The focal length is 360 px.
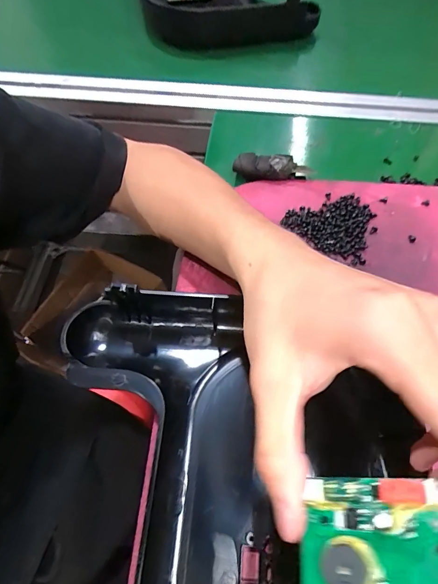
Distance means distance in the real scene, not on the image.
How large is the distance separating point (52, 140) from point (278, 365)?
0.796 feet

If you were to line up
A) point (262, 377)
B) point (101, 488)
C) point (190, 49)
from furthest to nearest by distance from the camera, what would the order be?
point (190, 49)
point (101, 488)
point (262, 377)

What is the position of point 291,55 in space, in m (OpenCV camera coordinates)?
(0.088, -0.280, 0.440)

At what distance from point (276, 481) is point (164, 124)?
1.349ft

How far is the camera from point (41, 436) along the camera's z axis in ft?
1.276

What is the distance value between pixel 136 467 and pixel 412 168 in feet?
1.396

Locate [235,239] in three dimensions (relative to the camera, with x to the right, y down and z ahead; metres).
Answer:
(0.009, -0.027, 0.190)

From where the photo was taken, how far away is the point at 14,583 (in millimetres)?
322

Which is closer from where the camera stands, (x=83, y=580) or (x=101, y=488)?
(x=83, y=580)

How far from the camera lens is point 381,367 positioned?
0.112 m

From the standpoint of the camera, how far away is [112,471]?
15.38 inches

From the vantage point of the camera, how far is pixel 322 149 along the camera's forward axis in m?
0.369

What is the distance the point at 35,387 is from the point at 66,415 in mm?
48

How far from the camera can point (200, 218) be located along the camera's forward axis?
0.723ft

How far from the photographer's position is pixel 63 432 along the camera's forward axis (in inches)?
15.77

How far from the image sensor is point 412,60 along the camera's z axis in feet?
2.890

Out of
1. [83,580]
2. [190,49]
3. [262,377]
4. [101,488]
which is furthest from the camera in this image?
[190,49]

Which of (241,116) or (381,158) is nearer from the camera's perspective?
(381,158)

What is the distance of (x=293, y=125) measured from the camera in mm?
374

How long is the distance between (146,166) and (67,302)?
78.7cm

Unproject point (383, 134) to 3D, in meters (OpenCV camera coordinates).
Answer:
(0.163, -0.154, 0.353)

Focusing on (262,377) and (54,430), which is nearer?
(262,377)

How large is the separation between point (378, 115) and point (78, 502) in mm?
504
